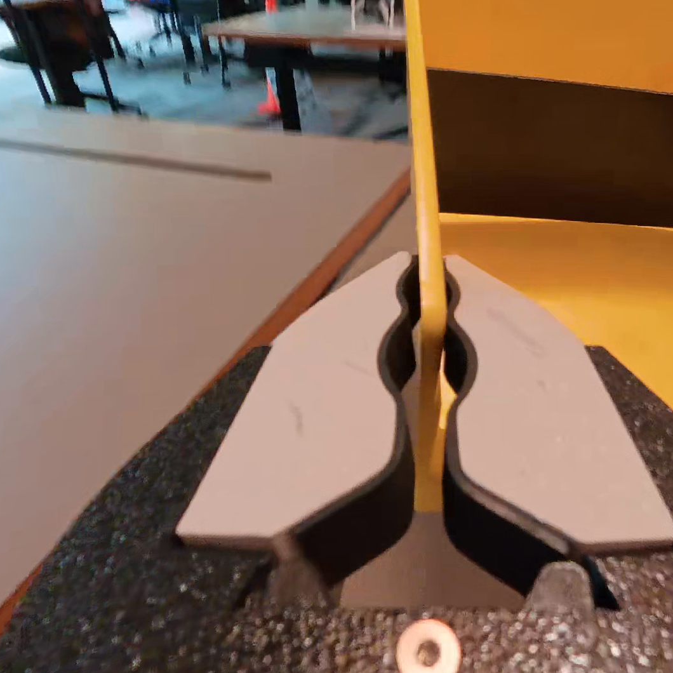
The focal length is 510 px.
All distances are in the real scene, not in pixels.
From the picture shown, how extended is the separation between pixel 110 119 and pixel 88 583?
985mm

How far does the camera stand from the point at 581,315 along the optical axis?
212mm

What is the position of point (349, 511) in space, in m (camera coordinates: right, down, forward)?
(0.003, 0.022, 0.069)

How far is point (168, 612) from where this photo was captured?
0.205 feet

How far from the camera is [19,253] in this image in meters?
0.552

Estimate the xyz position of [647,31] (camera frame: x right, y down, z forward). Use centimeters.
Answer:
(19.3, -19.0, 27.5)

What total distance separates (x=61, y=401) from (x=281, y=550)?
35.3 cm

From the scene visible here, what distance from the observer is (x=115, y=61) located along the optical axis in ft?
16.469

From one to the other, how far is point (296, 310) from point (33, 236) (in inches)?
11.99

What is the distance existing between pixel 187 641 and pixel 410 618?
0.022 metres

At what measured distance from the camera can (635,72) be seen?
29.3cm

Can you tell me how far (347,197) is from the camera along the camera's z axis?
594 mm

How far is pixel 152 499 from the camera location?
0.245 feet

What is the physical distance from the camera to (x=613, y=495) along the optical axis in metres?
0.064

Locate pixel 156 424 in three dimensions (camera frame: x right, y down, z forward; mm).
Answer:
(-105, 52, 348)

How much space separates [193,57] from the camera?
468.0 centimetres

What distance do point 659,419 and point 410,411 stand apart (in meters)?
0.245
